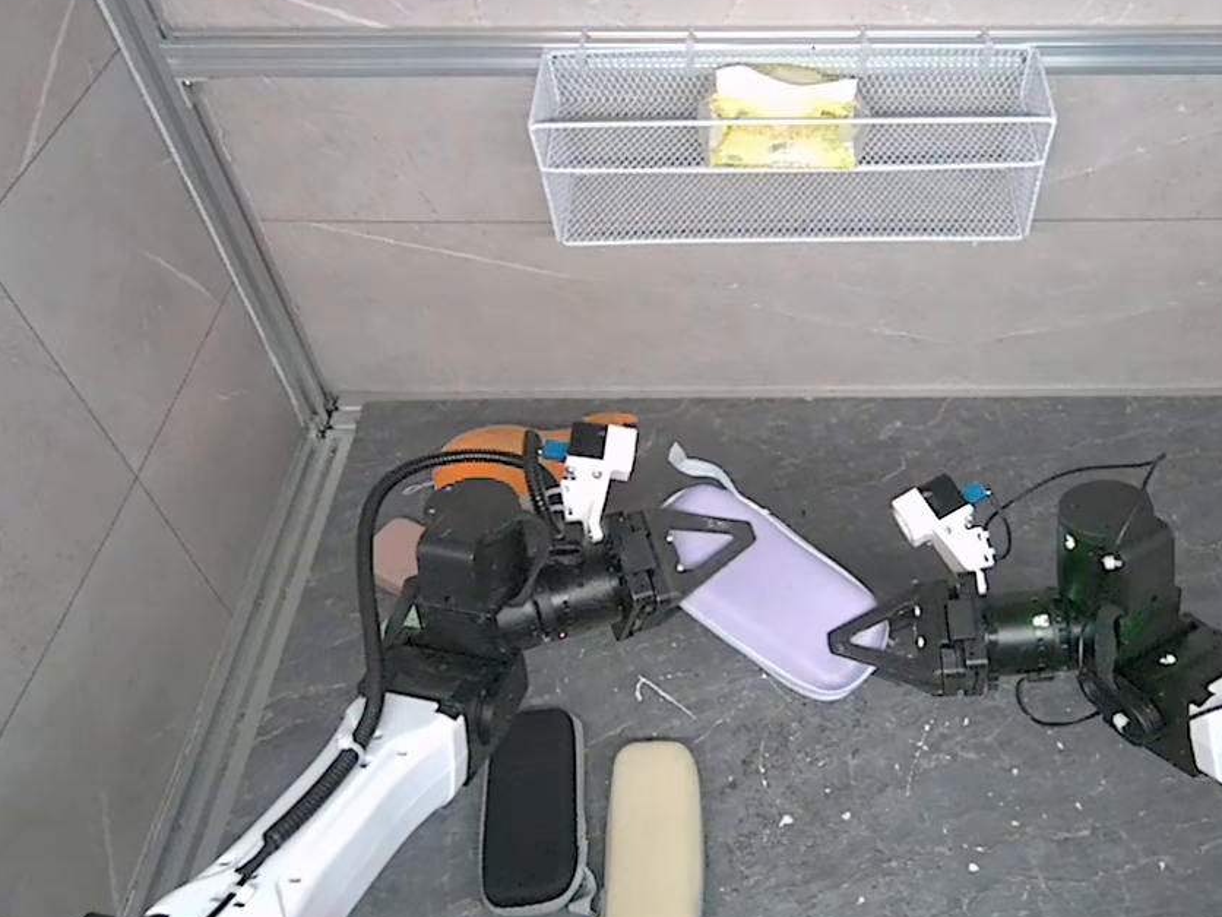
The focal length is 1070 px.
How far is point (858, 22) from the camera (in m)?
0.93
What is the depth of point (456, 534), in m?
0.61
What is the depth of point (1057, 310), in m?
1.17
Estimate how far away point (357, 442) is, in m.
1.20
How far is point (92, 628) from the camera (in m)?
0.87
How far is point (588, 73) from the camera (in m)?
0.93
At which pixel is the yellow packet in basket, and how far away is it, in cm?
(788, 114), 88.9 cm
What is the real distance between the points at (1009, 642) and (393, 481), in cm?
42.0
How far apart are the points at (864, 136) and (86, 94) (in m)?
0.64
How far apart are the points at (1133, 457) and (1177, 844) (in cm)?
44.4
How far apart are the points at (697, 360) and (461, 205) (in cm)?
31.0
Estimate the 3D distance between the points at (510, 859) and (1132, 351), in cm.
84.9
